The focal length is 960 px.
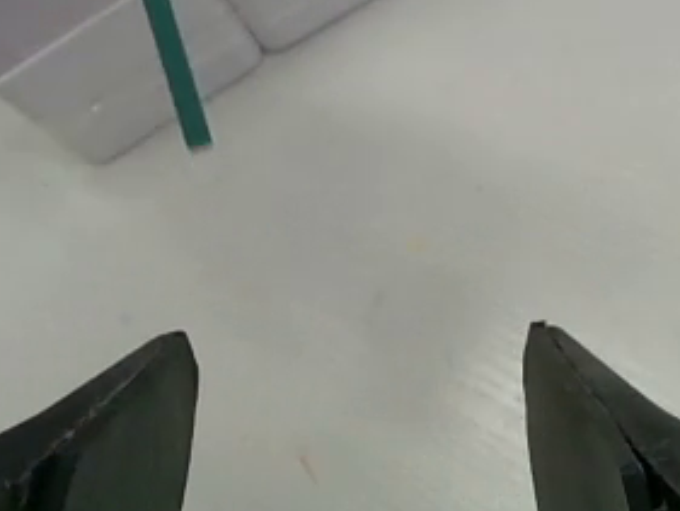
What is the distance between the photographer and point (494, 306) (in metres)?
0.329

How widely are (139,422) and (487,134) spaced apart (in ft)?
0.849

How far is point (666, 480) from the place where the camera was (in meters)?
0.085

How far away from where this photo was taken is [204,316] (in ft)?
1.208

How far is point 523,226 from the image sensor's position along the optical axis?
33.7 cm

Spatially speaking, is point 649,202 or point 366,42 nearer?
point 649,202

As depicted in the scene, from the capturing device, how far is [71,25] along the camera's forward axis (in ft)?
1.279

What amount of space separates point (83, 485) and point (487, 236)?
25.5cm

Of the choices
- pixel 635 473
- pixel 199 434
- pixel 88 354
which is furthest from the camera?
pixel 88 354

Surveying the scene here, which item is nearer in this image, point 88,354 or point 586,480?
point 586,480

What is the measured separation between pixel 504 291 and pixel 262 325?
9.1 cm

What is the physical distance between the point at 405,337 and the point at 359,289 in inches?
1.04

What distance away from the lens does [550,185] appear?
339 millimetres

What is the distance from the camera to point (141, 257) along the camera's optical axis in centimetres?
38.9

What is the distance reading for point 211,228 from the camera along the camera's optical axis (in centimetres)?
38.2

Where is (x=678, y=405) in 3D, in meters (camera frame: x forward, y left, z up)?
(0.296, -0.106, -0.047)

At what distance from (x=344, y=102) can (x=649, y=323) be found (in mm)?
150

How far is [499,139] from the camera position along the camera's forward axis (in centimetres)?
35.4

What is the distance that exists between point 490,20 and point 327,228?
10.6 centimetres

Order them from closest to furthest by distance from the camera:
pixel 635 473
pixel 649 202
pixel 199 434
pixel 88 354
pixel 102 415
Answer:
pixel 635 473 < pixel 102 415 < pixel 649 202 < pixel 199 434 < pixel 88 354

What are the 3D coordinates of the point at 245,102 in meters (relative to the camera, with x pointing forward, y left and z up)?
(0.401, 0.039, 0.064)

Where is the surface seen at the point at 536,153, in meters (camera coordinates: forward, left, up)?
(0.346, -0.072, 0.037)
